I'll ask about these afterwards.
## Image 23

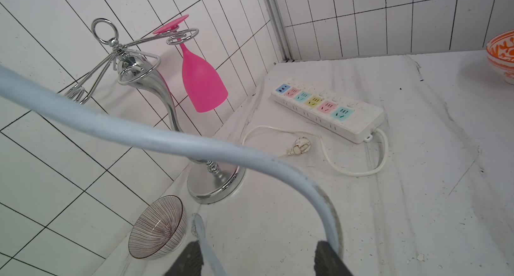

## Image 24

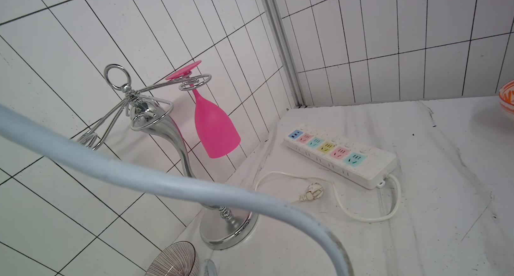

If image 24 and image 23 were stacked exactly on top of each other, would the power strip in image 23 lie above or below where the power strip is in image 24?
above
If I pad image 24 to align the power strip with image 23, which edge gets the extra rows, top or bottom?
bottom
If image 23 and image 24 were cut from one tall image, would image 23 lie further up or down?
down
